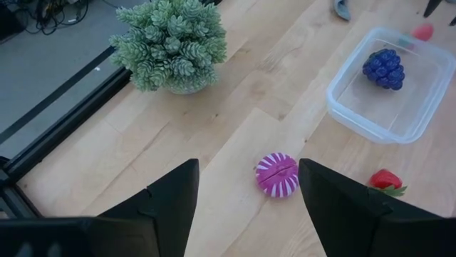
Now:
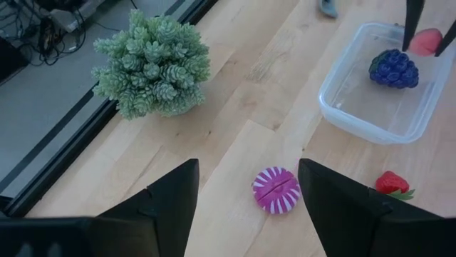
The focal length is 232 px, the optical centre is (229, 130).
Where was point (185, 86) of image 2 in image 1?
[202, 65]
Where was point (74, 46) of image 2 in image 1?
[74, 19]
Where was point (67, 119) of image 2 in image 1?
[59, 92]
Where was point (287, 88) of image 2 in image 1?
[296, 82]
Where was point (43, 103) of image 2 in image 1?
[35, 73]
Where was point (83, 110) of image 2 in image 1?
[77, 85]
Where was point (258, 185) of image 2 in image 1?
[262, 168]
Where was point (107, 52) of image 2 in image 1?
[129, 21]
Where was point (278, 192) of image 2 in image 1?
[281, 175]
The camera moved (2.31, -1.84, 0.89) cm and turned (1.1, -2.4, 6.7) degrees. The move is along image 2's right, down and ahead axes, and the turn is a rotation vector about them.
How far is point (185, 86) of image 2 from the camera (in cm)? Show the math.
Same point in image 1: (202, 65)
Lens distortion: small
With the camera's turn undone = (202, 65) rotated by (-1.1, 2.4, -6.7) degrees = (205, 73)
Shift in x = 205 - 185 = 20 px
Pixels from centre = 205 - 229 = -24 px
Depth = (focal length × move right - pixels from centre × move ahead) / shift = (232 × 2.31 - (-24) × 0.89) / 20 = (535.92 - (-21.36)) / 20 = 557.28 / 20 = 27.9 cm
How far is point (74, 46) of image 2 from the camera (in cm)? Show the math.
Same point in image 1: (74, 19)
Lens distortion: small
With the camera's turn undone = (74, 19) rotated by (-1.1, 2.4, -6.7) degrees = (78, 45)
Shift in x = 78 - 74 = 4 px, too small to triangulate
Estimated depth ≈ 195.1 cm
